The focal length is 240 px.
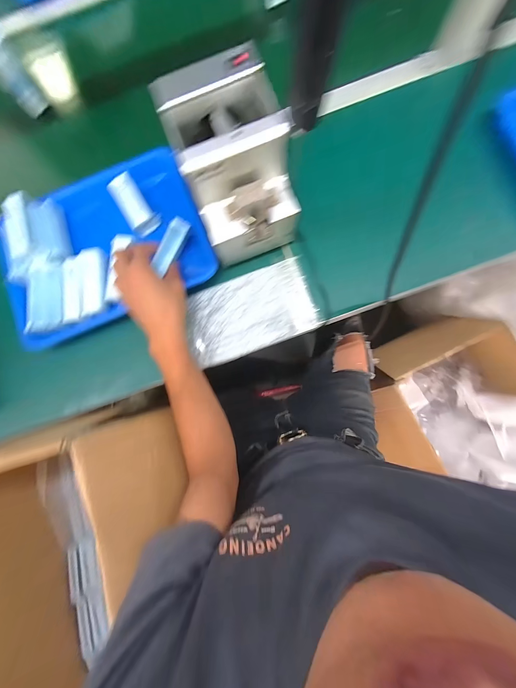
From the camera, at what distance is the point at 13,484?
0.46 m

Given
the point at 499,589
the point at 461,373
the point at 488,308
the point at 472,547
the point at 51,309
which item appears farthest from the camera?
the point at 461,373

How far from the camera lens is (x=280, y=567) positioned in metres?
0.22

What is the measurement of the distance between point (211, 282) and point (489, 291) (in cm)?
71.4

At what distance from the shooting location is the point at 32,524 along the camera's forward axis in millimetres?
494

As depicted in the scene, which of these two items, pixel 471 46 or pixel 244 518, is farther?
pixel 471 46

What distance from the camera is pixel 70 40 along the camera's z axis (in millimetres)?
819

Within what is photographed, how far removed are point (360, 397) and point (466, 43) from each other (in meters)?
0.64

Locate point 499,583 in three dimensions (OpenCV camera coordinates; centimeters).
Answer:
(16.4, 16.3, 16.3)

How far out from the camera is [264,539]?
9.99 inches

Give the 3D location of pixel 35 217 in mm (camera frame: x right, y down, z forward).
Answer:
(-357, -203, 385)

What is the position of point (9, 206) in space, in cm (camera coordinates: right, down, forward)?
(-39.3, -21.7, 38.0)

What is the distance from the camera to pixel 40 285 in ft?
1.26

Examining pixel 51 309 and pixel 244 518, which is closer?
pixel 244 518

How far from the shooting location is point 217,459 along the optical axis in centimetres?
34.1

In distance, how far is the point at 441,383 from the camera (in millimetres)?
761

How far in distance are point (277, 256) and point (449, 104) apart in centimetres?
39.4

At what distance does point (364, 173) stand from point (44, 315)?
61.3 cm

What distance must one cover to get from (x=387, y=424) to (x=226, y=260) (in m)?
0.62

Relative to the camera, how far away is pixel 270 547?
24.3 cm

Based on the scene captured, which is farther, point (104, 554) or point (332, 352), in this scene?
point (332, 352)

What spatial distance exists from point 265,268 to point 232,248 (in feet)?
0.22

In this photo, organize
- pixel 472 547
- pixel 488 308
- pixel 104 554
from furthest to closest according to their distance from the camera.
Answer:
pixel 488 308 > pixel 104 554 > pixel 472 547
